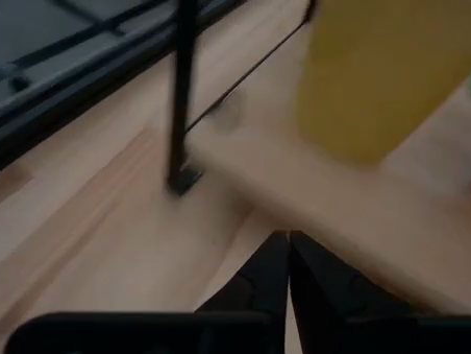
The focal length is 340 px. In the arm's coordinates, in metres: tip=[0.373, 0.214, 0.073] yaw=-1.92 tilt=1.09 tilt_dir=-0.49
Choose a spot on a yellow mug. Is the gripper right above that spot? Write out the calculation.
Yellow mug: at (394, 72)
Spot straight below the gripper: (244, 332)
Gap right in the image ≈ 0.044 m
Gap up in the image ≈ 0.080 m
Image right, in the arm's axes = (cos(yaw), sin(yaw)) = (cos(-1.92), sin(-1.92)) = (-0.342, -0.940)
Image up, in the arm's axes = (-sin(yaw), cos(yaw)) = (0.940, -0.342)
Move = gap right × image right + gap up × image up = 0.044 × (-0.342, -0.940) + 0.080 × (0.940, -0.342) = (0.060, -0.069) m
Goal = tip + move = (0.373, 0.214) + (0.060, -0.069) = (0.433, 0.145) m
Length of the move = √(0.060² + (-0.069)²) = 0.091 m
Lined up (within 0.02 m)? 0.091 ≥ 0.02, so no
